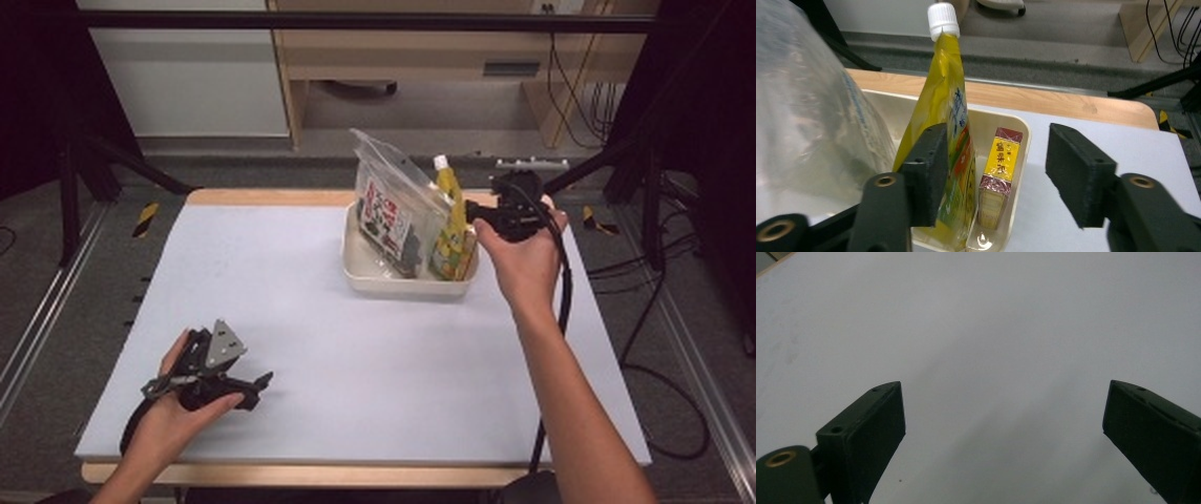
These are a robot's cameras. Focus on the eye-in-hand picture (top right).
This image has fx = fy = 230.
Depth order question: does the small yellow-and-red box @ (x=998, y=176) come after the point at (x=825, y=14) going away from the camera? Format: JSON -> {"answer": false}
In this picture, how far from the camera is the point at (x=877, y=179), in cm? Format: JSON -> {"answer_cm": 6.7}
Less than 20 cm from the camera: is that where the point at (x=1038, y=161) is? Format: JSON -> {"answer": false}
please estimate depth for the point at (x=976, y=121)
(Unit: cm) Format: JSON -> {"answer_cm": 26.9}
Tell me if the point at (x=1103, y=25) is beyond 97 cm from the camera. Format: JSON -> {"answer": true}
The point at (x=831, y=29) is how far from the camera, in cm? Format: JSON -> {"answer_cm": 130.1}
